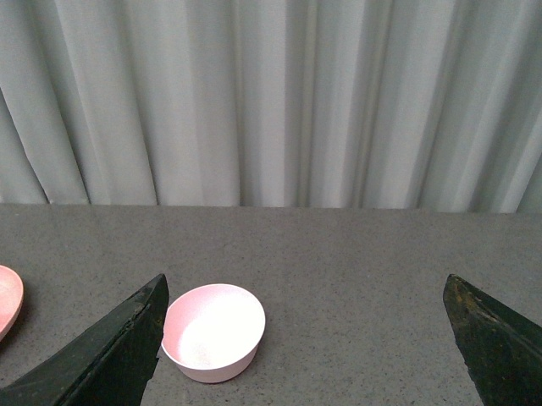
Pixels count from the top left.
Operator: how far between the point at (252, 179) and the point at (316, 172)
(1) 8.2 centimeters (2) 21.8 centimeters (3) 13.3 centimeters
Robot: (3)
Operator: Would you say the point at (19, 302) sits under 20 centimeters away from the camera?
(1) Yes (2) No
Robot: (2)
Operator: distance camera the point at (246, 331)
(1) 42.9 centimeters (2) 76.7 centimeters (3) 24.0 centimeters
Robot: (1)
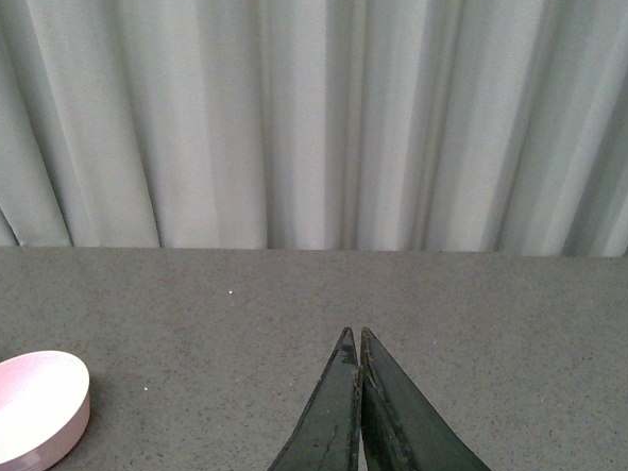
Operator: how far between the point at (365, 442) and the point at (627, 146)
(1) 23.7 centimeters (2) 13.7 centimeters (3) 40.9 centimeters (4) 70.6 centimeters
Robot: (4)
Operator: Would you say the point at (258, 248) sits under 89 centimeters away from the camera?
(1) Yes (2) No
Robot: (1)
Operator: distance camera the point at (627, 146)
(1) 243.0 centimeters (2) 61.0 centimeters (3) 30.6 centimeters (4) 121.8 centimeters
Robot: (2)
